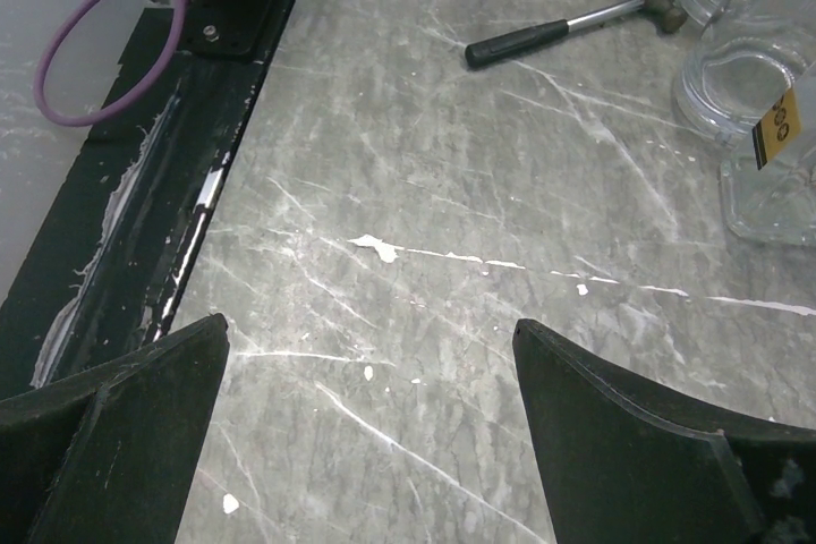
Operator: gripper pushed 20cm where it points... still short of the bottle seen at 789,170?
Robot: no
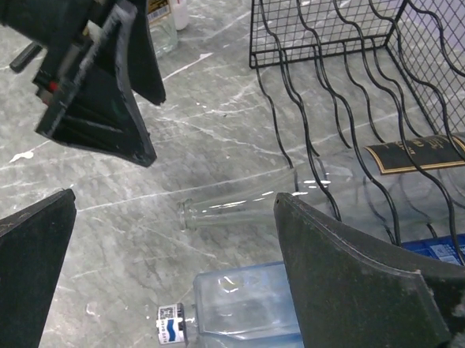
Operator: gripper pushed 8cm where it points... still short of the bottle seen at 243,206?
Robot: yes
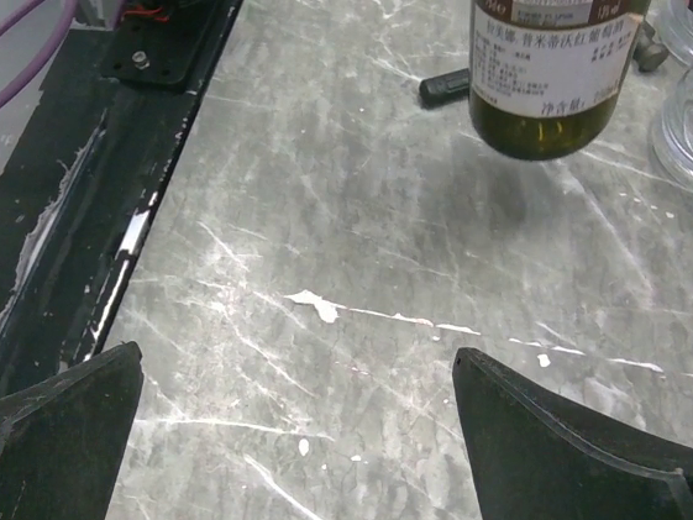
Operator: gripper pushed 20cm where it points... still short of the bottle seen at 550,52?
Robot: no
